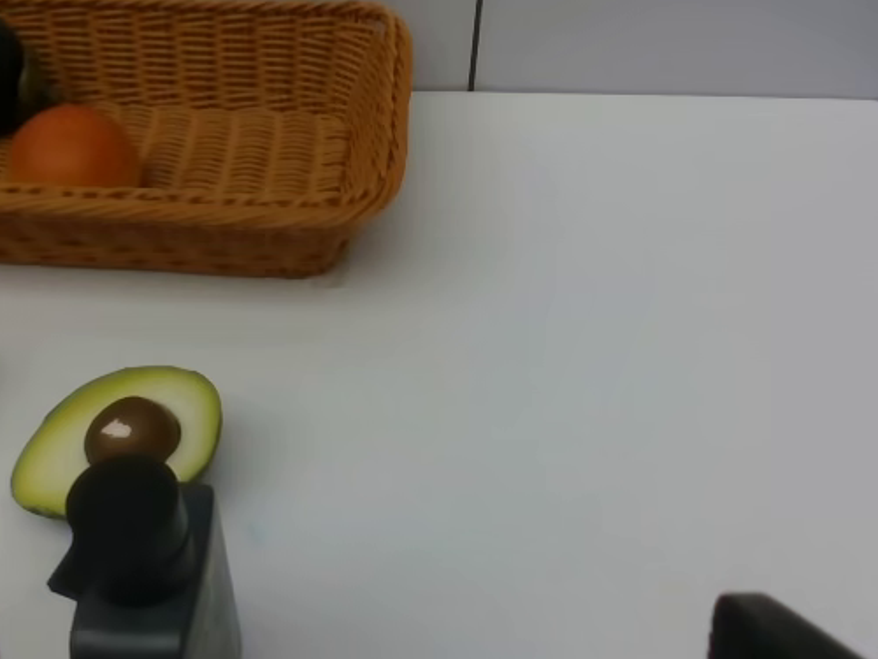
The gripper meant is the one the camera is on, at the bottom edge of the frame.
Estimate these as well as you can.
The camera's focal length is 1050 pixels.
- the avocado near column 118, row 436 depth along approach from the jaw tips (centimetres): 28.9
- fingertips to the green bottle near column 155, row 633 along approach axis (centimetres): 15.7
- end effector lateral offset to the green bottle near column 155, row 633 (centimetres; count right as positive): -5.1
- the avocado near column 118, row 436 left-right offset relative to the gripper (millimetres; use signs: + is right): -85
